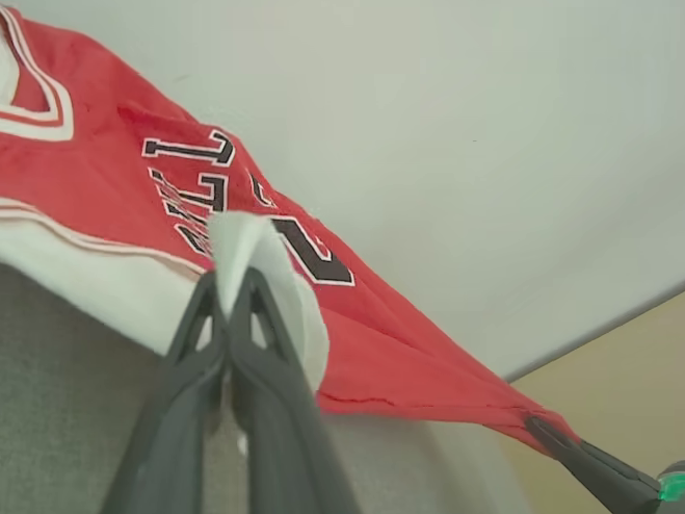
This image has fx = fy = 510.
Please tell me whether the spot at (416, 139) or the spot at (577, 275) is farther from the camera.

The spot at (577, 275).

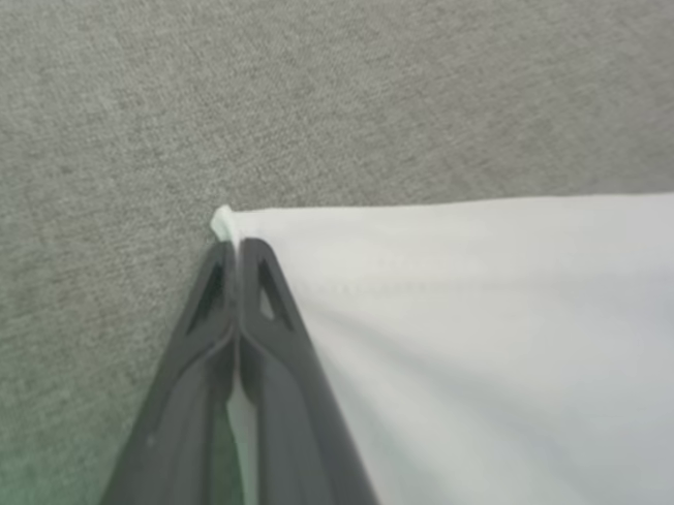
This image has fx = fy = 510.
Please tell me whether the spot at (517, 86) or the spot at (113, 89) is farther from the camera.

The spot at (517, 86).

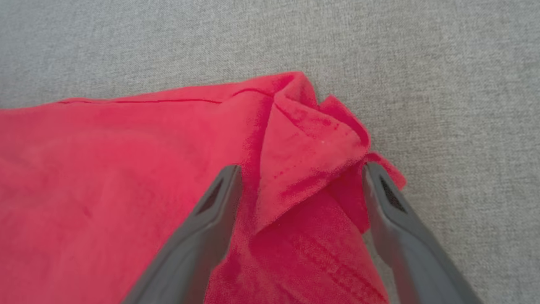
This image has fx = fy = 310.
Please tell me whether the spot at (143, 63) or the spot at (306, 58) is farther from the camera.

The spot at (143, 63).

